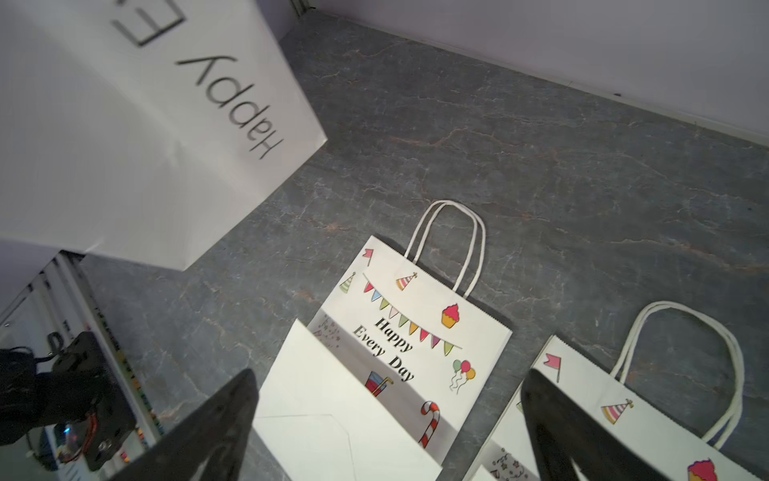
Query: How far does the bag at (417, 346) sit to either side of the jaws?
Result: About 3.6 cm right, I think.
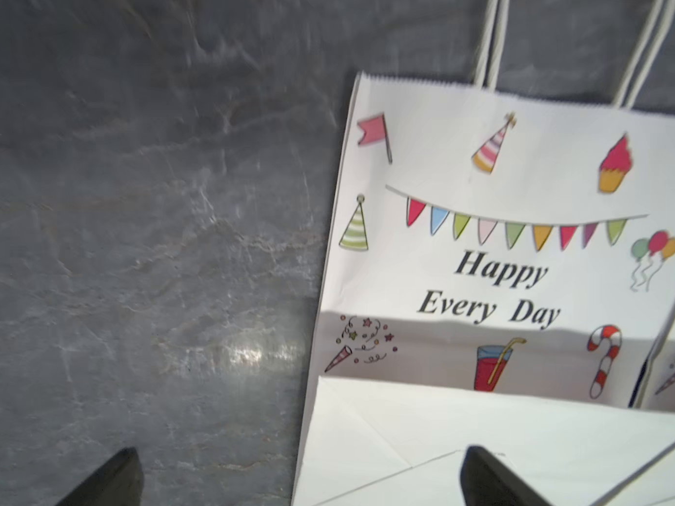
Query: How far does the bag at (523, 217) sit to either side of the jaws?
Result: About 12.8 cm right, I think.
